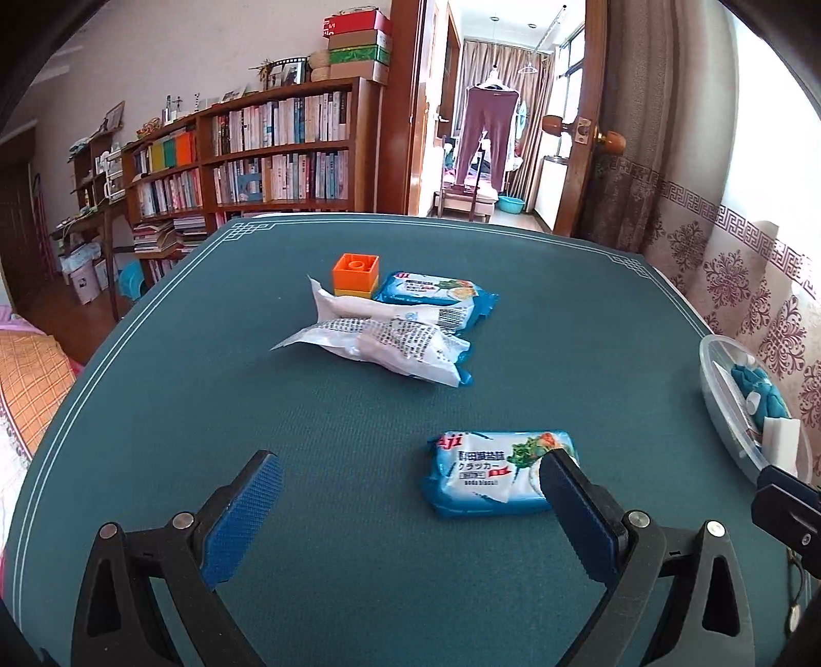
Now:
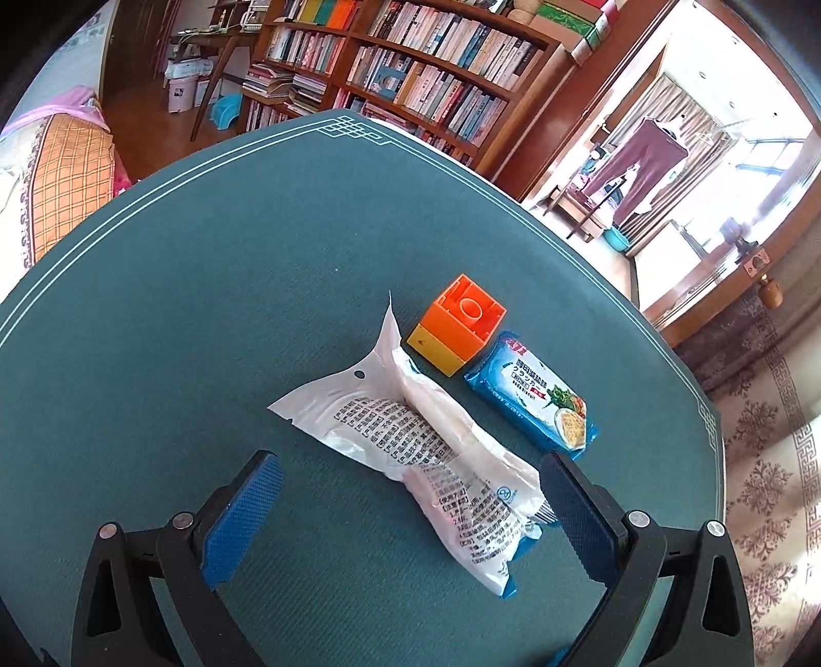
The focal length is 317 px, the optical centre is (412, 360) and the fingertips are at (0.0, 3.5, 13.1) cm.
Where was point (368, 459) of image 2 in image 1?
[331, 340]
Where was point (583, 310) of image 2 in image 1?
[453, 245]
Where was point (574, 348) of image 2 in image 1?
[456, 266]
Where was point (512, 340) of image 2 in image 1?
[398, 274]
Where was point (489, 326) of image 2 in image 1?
[370, 265]
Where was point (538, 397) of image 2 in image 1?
[429, 290]
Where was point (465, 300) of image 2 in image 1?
[351, 262]
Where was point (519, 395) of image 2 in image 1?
[414, 293]
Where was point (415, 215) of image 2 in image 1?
[319, 258]
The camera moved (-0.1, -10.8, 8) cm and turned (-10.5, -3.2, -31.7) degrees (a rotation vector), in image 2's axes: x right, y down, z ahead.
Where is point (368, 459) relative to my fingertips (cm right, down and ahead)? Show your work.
Match in image 1: (331, 340)
Lens distortion: small
Corrected for the turn = (331, 340) rotated by (10.5, 3.2, 31.7) degrees = (385, 247)
Shift in y = 247 − 459 = -212 px
Pixels from centre = 247 − 360 = -113 px
Depth = (focal length × move down − pixels from centre × move ahead) / shift = (317 × (-10.8) − (-113) × 8) / (-212) = (-3423.6 − (-904)) / (-212) = -2519.6 / (-212) = 11.9 cm
Right of the camera = (x − centre x) × depth / focal length = (368 − 412) × 11.9 / 317 = -1.7 cm
Down from the camera = (y − centre y) × depth / focal length = (459 − 360) × 11.9 / 317 = 3.7 cm
Offset = (right, down, depth) − fingertips = (-1.7, 3.7, 11.9) − (0.0, 3.5, 13.1) = (-1.7, 0.2, -1.2) cm
Between the fingers? yes
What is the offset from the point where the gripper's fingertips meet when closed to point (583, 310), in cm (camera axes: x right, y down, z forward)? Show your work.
Match in image 1: (453, 245)
Lens distortion: large, but it mostly cancels out here
Corrected for the turn = (453, 245) rotated by (10.5, 3.2, 31.7) degrees = (551, 224)
Shift in y = 224 − 310 = -86 px
Pixels from centre = 224 − 360 = -136 px
Depth = (focal length × move down − pixels from centre × move ahead) / shift = (317 × (-10.8) − (-136) × 8) / (-86) = (-3423.6 − (-1088)) / (-86) = -2335.6 / (-86) = 27.2 cm
Right of the camera ≈ 16.5 cm
Down from the camera ≈ -4.8 cm
Offset = (right, down, depth) − fingertips = (16.5, -4.8, 27.2) − (0.0, 3.5, 13.1) = (16.5, -8.3, 14.1) cm
Between the fingers? no
